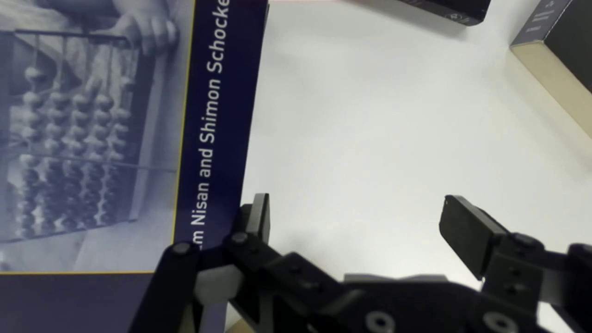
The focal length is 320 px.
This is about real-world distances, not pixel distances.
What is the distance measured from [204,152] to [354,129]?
11.0 centimetres

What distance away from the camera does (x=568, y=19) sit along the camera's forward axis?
0.202m

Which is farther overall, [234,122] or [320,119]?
[320,119]

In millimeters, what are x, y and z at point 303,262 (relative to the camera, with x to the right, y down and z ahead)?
(4, 29, 95)

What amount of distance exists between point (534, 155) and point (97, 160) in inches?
11.83

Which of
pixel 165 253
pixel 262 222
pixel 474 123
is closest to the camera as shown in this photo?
pixel 165 253

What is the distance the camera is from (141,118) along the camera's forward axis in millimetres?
124

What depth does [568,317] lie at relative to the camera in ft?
0.352

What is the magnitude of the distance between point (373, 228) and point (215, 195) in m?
0.134

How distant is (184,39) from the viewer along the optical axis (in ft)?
0.398

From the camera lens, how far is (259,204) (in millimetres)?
141

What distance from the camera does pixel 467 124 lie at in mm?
230

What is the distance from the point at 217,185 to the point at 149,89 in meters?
0.047

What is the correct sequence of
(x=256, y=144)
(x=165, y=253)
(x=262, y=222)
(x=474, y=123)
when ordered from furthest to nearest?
(x=474, y=123) > (x=256, y=144) > (x=262, y=222) > (x=165, y=253)

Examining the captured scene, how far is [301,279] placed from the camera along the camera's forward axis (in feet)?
0.287

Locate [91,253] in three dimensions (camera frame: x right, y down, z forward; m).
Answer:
(-0.083, 0.036, 0.132)

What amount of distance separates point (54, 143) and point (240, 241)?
0.079 meters

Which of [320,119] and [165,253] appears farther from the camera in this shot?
[320,119]

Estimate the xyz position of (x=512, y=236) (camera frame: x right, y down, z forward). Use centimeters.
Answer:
(7.9, 2.5, 11.3)

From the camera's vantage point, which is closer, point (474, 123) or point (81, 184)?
point (81, 184)

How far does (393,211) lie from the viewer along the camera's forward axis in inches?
9.11

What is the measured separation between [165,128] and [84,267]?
67 mm

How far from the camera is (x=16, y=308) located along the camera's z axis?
0.128 meters
